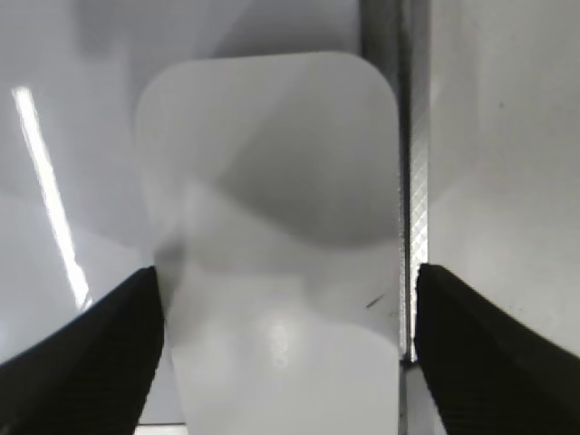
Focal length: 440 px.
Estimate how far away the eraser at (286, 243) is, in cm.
10.7
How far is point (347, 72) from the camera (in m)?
0.097
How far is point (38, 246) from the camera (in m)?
0.146
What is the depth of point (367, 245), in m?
0.106
